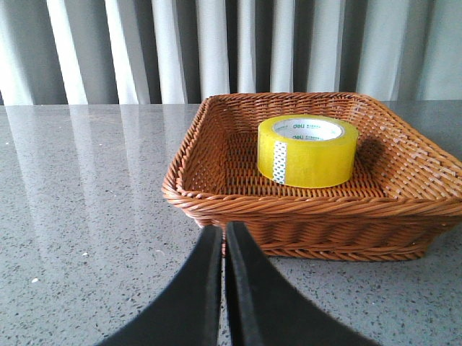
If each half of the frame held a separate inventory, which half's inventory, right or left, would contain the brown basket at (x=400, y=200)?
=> Right.
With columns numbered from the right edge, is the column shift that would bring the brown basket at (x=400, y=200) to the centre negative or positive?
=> Positive.
